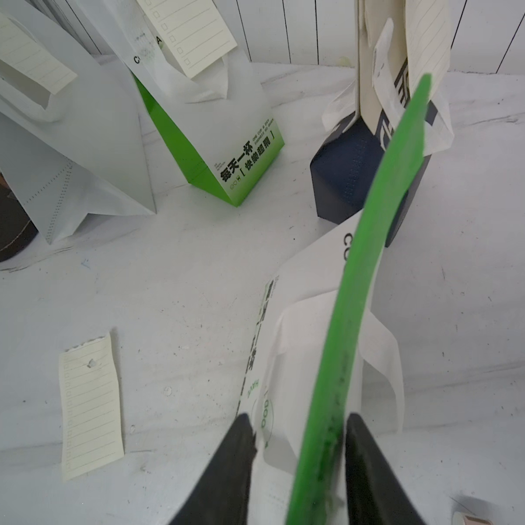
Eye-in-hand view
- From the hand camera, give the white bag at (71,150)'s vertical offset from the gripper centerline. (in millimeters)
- Up: 47 millimeters
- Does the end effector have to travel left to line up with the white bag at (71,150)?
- Yes
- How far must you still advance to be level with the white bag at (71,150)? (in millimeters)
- 271 millimeters
